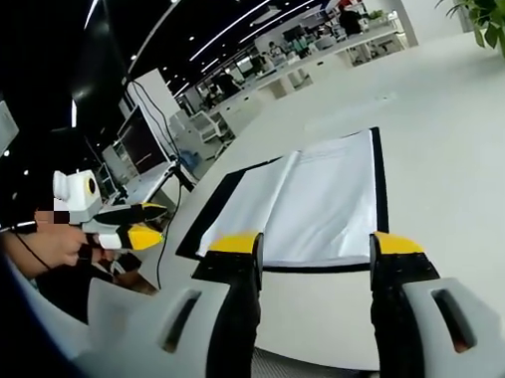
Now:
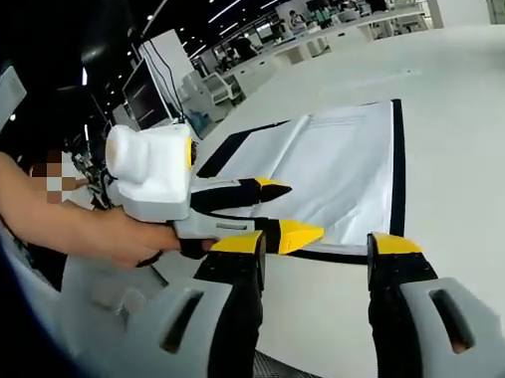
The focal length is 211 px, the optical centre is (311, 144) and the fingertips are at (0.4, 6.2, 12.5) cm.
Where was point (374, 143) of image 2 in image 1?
[358, 171]
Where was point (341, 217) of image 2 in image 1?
[335, 235]
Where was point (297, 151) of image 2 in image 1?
[292, 185]
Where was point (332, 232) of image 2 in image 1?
[329, 248]
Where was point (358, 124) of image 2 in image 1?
[342, 156]
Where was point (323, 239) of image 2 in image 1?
[322, 255]
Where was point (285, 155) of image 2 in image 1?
[282, 189]
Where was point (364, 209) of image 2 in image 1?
[354, 227]
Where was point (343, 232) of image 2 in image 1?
[339, 247]
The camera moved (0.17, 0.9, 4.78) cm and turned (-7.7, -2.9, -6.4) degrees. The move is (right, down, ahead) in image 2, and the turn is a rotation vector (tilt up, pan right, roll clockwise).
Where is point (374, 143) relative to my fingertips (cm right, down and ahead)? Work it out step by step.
In image 1: (358, 171)
Lens distortion: small
With the camera's turn undone = (358, 171) rotated by (7.7, 2.9, 6.4) degrees = (367, 148)
Parallax in x = 367 - 374 = -7 px, too small to triangulate
Depth by eye: about 30.0 cm
Right of the camera: about 9.2 cm
Down from the camera: about -0.2 cm
Offset = (right, down, depth) - fingertips = (9.2, -0.2, 30.0) - (0.4, 6.2, 12.5) = (8.8, -6.4, 17.5) cm
Between the fingers? no
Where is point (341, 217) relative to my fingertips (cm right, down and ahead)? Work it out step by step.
In image 1: (335, 235)
Lens distortion: too large to triangulate
Depth by eye: about 21.3 cm
Right of the camera: about 3.2 cm
Down from the camera: about 7.7 cm
Offset = (right, down, depth) - fingertips = (3.2, 7.7, 21.3) - (0.4, 6.2, 12.5) = (2.8, 1.5, 8.8) cm
Between the fingers? no
